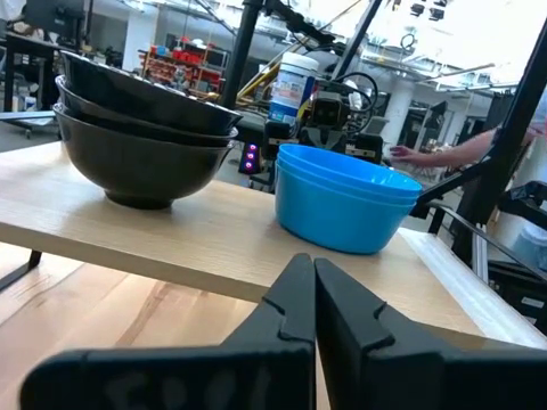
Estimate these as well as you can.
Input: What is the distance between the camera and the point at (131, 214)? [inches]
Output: Around 9.8 inches.
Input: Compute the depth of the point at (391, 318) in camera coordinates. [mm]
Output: Roughly 68 millimetres from the viewpoint.
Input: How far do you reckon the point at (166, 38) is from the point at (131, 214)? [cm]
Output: Around 396.5 centimetres, point to point.
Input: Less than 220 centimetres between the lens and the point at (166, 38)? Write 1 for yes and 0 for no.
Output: 0
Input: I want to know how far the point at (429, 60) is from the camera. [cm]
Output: Its depth is about 337.7 centimetres.
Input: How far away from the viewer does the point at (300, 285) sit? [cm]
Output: Somewhere near 8.4 centimetres.
